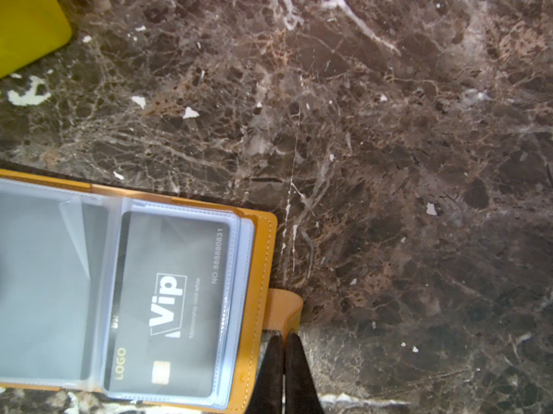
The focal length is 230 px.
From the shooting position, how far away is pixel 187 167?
5.21 inches

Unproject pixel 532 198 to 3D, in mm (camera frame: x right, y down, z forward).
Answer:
(159, -5, 139)

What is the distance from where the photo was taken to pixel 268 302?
0.128m

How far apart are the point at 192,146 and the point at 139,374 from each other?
11.4 centimetres

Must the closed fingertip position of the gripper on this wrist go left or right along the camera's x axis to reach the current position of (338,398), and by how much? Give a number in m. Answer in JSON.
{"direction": "right", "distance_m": 0.035}

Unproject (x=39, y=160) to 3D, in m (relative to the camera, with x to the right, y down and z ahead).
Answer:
(-0.128, -0.023, 0.130)

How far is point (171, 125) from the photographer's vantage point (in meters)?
0.133

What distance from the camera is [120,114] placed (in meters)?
0.132

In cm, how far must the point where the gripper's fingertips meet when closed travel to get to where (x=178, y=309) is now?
5.6

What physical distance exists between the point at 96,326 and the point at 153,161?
8.4cm

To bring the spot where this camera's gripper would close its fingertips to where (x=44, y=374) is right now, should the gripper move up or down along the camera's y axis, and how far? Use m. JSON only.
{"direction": "down", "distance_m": 0.025}

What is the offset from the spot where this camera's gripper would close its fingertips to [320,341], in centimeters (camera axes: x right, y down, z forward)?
(2.5, 2.0, 4.1)

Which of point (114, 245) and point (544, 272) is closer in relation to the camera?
point (114, 245)

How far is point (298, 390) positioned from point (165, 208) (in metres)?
0.097

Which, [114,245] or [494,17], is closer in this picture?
[114,245]

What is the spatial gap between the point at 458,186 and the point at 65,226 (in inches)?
8.54

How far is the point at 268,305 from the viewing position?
128 mm

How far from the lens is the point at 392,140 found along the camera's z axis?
13.7cm

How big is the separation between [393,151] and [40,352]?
0.693 ft

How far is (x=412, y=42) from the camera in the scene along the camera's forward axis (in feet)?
0.454

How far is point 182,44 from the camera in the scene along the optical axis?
13.4 centimetres

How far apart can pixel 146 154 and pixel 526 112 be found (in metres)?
0.227

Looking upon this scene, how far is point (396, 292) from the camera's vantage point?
0.135 m

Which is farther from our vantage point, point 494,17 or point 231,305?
point 494,17

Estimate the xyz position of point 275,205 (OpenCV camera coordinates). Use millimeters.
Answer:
(0, 0, 134)
